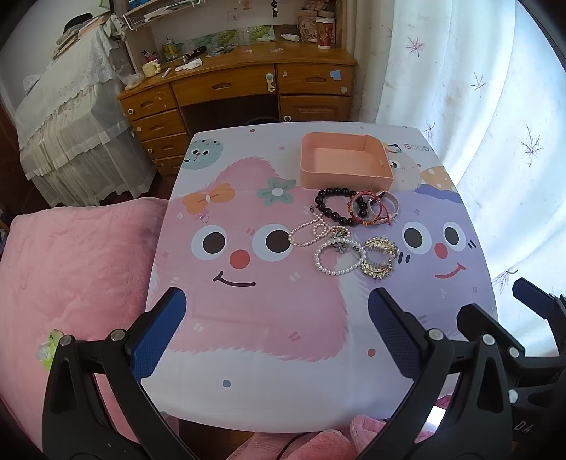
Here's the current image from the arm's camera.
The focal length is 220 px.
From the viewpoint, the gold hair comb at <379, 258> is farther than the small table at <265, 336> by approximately 5 centimeters.
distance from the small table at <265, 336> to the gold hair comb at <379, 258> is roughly 22 centimeters
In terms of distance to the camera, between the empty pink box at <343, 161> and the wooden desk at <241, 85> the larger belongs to the wooden desk.
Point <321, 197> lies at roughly 39 centimeters from the camera.
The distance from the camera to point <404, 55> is 40 centimeters.
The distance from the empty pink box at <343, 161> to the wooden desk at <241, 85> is 68 centimeters.
